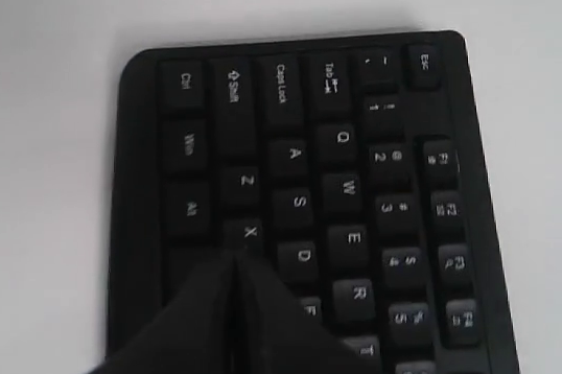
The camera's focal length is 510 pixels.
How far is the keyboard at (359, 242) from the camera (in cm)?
18.9
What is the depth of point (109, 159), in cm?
20.9
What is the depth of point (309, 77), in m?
0.202
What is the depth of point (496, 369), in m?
0.183
